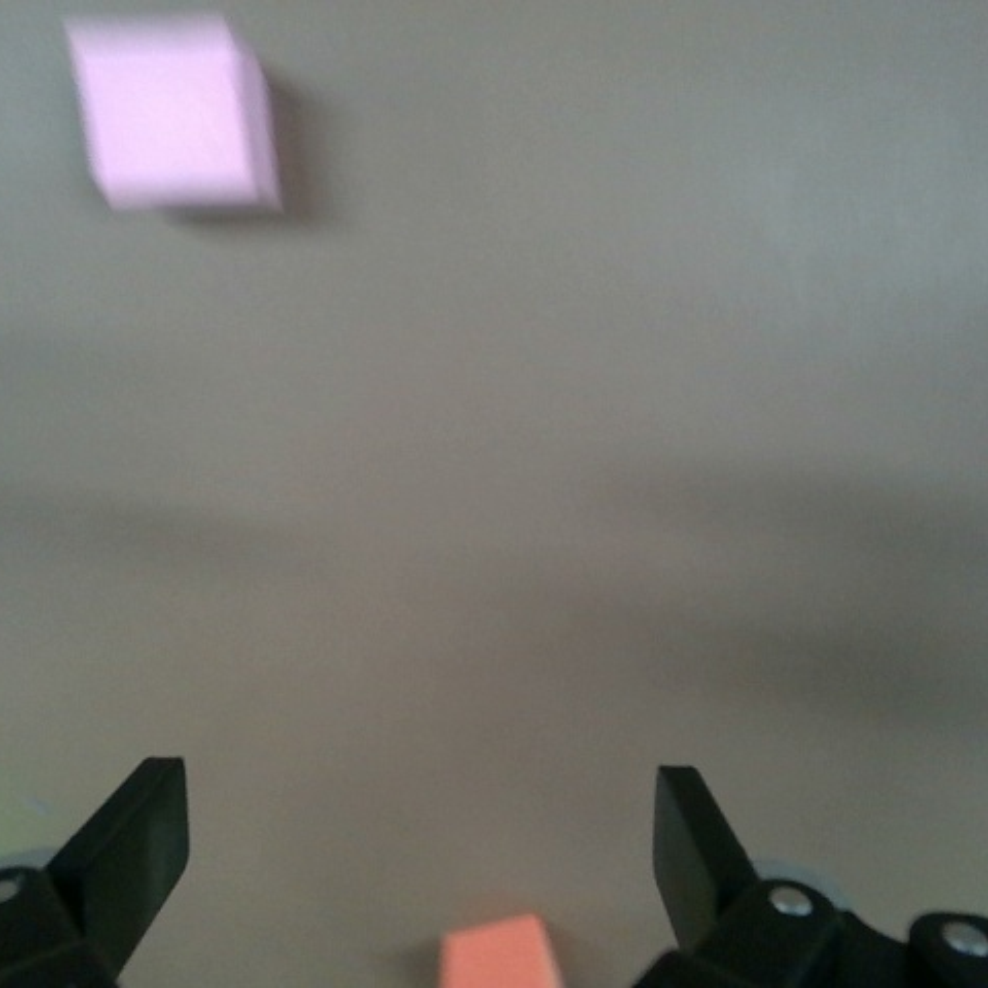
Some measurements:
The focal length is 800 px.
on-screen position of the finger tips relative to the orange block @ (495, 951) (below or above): Above.
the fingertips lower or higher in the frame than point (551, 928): Higher.
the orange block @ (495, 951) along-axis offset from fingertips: 11 in.
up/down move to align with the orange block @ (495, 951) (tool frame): 9 in down.
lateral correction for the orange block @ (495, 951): Right.
